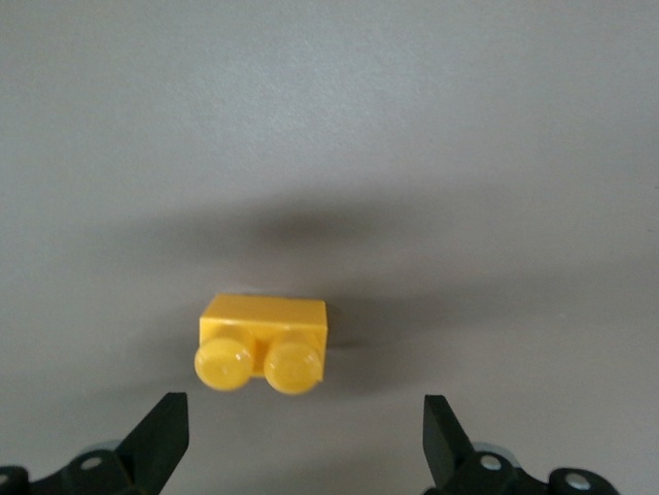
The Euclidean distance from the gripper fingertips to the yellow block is 4.8 cm.
